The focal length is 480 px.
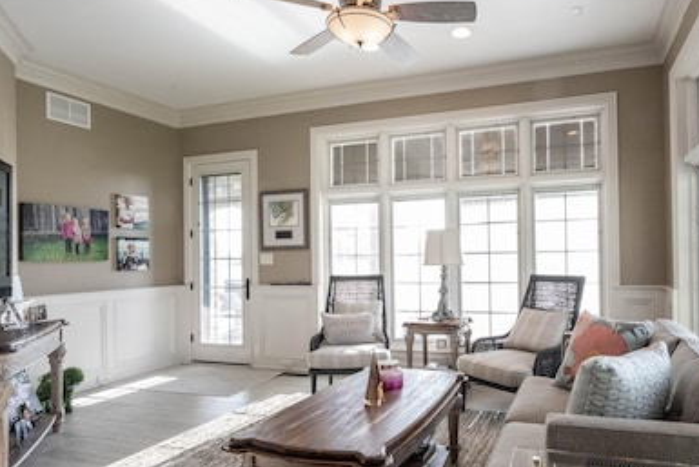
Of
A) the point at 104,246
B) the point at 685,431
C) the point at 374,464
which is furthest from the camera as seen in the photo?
the point at 104,246

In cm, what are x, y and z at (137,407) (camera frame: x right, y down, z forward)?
(-173, 148, 430)

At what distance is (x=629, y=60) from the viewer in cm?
394

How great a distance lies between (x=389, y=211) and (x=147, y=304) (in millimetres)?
2919

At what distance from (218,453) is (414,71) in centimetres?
369

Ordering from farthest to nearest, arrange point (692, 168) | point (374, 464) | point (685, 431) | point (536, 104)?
point (536, 104) → point (692, 168) → point (374, 464) → point (685, 431)

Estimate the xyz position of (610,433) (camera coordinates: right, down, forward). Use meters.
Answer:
(0.79, 0.60, 1.29)

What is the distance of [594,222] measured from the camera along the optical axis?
4.19m

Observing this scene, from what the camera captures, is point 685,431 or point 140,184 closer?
point 685,431

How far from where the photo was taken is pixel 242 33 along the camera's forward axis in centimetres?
408

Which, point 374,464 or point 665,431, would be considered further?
point 374,464

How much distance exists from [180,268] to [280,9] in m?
3.64

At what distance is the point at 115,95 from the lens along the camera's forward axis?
18.3 ft

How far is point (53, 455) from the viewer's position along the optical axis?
3.36m

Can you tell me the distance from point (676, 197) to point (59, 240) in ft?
18.0

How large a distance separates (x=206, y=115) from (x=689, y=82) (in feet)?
16.8

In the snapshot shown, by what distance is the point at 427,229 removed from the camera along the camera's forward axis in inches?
187

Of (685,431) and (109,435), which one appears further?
(109,435)

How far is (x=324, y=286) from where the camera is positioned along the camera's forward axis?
17.9 feet

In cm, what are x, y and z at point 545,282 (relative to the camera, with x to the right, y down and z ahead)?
(177, 44, 401)

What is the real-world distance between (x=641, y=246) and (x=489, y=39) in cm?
225

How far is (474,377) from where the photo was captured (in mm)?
3380

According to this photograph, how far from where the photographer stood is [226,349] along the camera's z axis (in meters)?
5.94
